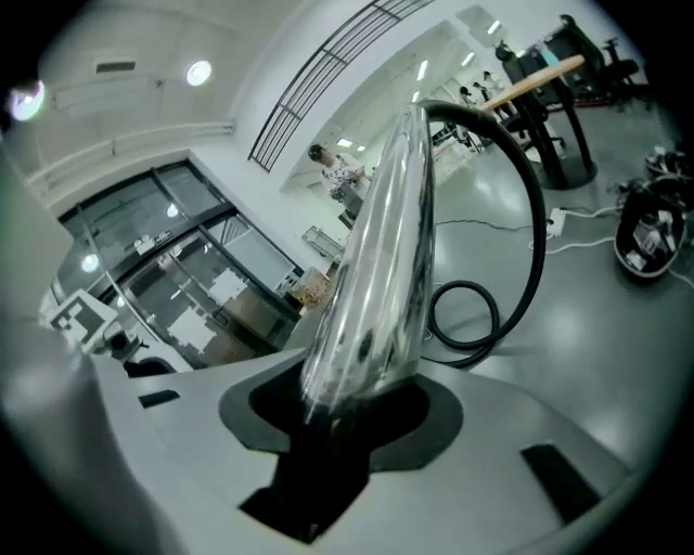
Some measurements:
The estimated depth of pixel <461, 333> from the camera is 0.73 meters.
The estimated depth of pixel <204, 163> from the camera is 2.54 meters.
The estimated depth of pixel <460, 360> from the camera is 0.63 meters.
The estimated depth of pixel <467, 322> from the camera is 0.74 meters.
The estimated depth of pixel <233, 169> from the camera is 3.03 meters.
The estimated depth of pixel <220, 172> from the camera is 2.76 meters.
